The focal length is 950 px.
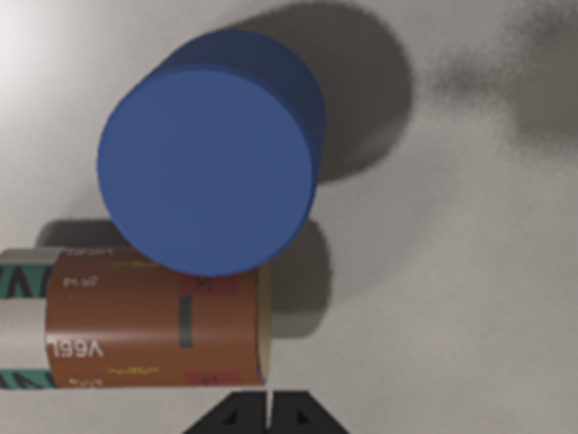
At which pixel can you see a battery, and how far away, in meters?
(121,322), 0.211 meters

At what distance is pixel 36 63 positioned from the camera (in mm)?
225

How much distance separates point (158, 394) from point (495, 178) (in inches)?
4.07

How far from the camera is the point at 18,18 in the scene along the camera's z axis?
0.222 m

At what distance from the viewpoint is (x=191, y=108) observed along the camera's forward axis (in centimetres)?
18.0

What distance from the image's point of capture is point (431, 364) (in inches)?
9.62

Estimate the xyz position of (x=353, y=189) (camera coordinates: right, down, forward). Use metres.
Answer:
(0.016, -0.007, 0.230)

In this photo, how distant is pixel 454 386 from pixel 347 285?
3.9cm

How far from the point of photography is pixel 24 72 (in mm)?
226

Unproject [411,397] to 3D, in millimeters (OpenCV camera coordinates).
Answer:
(32, 47, 248)

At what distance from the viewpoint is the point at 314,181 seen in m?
0.183

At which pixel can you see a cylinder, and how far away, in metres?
[215, 154], 0.183 metres

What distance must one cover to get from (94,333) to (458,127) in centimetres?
9.5

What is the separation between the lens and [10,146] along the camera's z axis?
233 millimetres

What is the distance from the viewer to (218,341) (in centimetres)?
20.9
